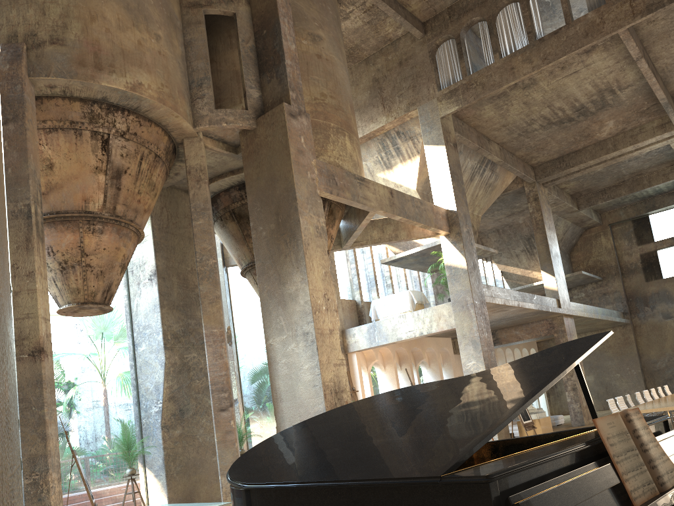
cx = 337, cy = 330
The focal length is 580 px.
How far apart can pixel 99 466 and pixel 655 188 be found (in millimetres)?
36089

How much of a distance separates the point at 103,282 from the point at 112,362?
40.0 m

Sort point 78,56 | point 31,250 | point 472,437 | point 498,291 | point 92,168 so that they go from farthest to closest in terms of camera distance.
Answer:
point 498,291, point 92,168, point 78,56, point 31,250, point 472,437

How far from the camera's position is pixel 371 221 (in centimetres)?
1498

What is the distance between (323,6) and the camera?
1254 centimetres

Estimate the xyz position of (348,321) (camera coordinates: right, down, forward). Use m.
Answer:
(0.36, -0.32, 18.17)

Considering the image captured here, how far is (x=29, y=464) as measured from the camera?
665cm

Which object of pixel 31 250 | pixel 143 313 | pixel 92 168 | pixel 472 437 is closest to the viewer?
pixel 472 437

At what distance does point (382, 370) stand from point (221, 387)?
35.0 feet

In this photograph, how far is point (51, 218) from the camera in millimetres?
8396

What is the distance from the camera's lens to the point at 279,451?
6.50ft

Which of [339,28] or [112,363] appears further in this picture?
[112,363]

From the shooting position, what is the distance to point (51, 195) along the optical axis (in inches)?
327

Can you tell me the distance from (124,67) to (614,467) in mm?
8611

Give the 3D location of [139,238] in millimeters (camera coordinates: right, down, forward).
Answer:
(-3294, -1538, 9634)

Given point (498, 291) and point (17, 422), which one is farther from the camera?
point (498, 291)

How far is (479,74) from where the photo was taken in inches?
572

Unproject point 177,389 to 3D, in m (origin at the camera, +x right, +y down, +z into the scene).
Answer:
(-3.01, 1.10, 10.92)

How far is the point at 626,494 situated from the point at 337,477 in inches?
29.9

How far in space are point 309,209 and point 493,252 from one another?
11864 millimetres

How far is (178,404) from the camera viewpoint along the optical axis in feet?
36.0

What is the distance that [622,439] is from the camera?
161 centimetres
